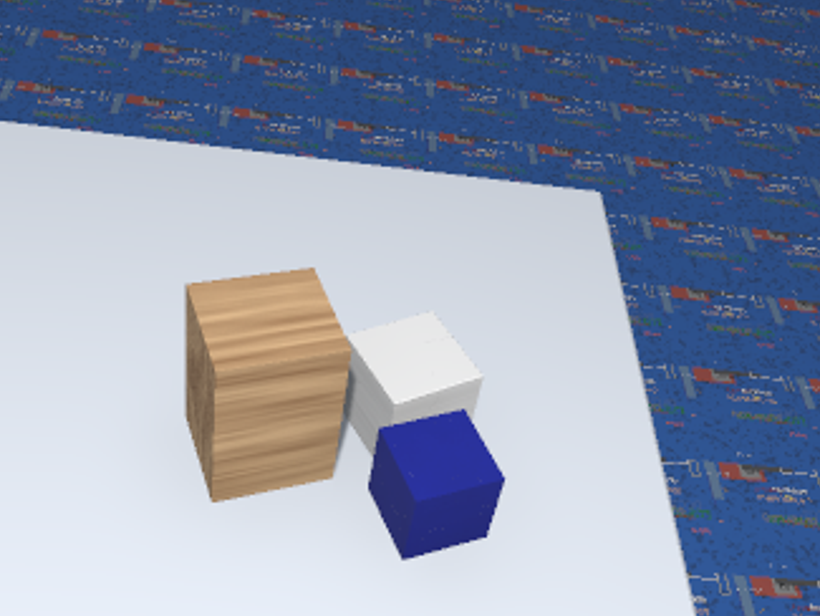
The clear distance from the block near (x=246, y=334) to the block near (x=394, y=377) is 14 millimeters.
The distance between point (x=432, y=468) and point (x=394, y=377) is 42 millimeters.
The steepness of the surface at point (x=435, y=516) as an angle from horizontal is 90 degrees.
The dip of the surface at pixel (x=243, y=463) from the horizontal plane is 90 degrees.
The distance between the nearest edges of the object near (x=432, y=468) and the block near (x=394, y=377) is 6 millimeters.
